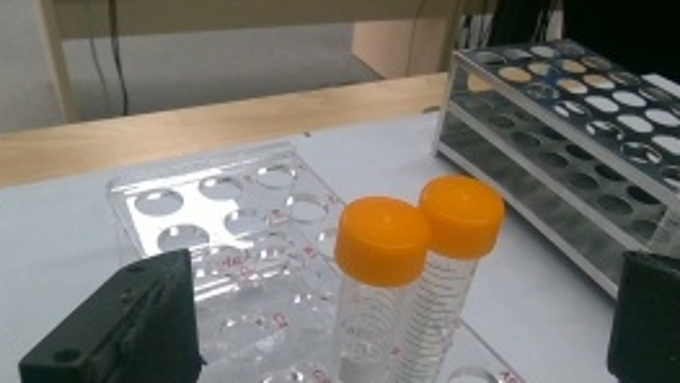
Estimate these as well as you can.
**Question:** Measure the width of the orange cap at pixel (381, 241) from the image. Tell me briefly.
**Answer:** Maybe 0.8 inches.

